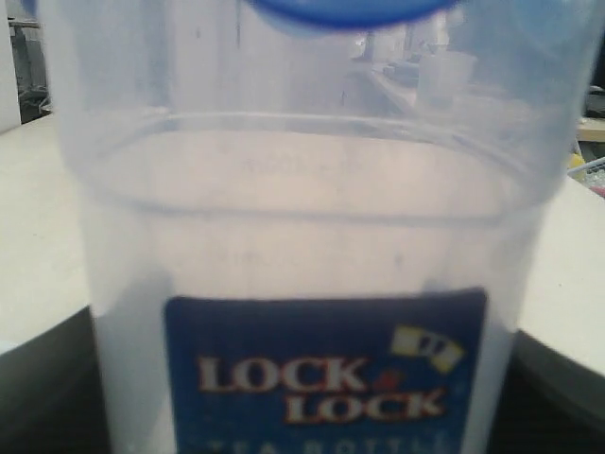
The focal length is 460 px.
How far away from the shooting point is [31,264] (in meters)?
0.30

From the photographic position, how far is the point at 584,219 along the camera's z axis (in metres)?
0.43

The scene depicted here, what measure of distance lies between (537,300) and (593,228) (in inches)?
6.45

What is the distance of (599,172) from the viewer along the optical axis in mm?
816

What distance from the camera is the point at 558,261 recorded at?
35.0cm

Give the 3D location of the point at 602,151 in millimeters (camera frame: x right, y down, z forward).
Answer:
(618, -109, 964)

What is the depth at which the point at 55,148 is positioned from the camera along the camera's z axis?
53.5cm

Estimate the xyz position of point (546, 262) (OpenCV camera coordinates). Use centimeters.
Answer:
(18.1, 4.2, 34.6)

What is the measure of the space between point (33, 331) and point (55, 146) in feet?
1.19

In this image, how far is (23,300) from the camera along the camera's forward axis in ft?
0.88

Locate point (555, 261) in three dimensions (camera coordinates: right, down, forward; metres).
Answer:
(0.189, 0.042, 0.349)

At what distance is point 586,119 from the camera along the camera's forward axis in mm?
1031

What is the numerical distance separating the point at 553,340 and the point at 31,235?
1.146ft

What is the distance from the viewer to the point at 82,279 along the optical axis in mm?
291

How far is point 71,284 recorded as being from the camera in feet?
0.94

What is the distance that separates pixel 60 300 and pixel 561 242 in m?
0.37
